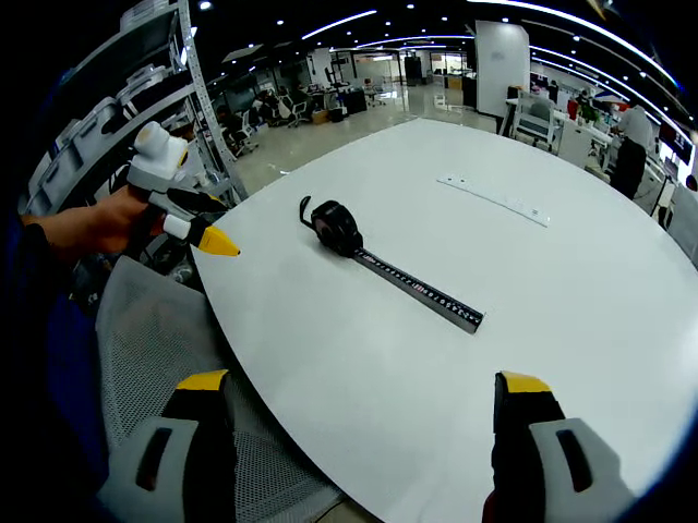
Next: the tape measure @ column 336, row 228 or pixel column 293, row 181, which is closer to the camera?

The tape measure @ column 336, row 228

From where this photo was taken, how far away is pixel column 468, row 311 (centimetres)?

Approx. 27.6 cm

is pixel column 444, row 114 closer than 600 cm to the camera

Yes

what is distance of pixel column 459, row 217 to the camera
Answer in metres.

Approx. 0.423 m

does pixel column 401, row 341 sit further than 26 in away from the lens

No

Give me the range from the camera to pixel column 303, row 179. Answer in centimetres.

Approx. 64.6 cm

